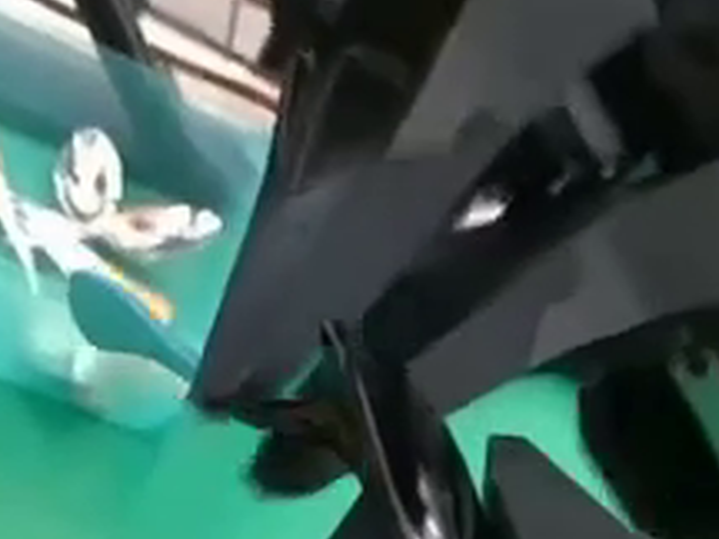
Checking: how far is the spot at [407, 78] from my camera right now?
=> ~163 mm
Checking: how far is the spot at [118, 520] from my camera right now?
=> ~438 mm
Checking: how far is the spot at [98, 84] from my camera right now?
=> ~575 mm
Checking: how far is the spot at [108, 427] from my camera right now?
=> ~473 mm
